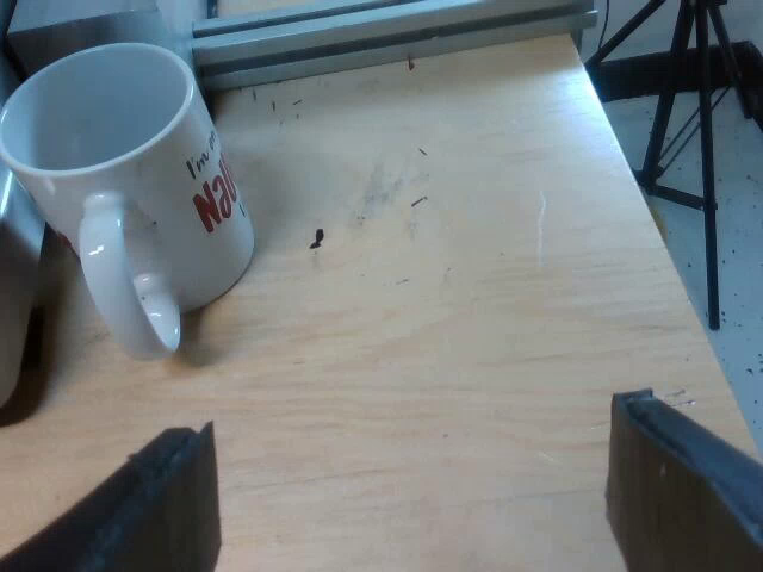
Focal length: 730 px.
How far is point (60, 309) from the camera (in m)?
0.355
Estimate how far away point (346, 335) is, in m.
0.329
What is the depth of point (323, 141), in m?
0.411
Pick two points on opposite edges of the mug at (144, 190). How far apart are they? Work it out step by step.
Physical span ~ 12.2 cm
Edge pixels: (61, 60), (214, 300)
Apparent span = sqrt((214 - 61)**2 + (300 - 60)**2) = 285 px
